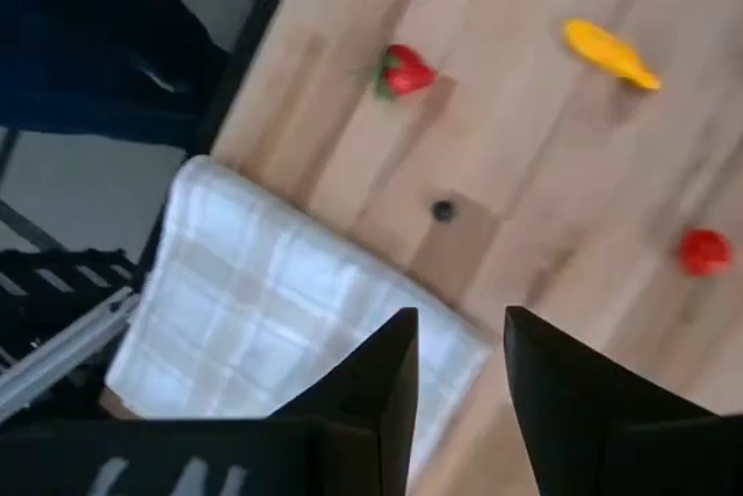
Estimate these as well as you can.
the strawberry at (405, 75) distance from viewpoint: 0.276m
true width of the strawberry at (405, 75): 0.035m
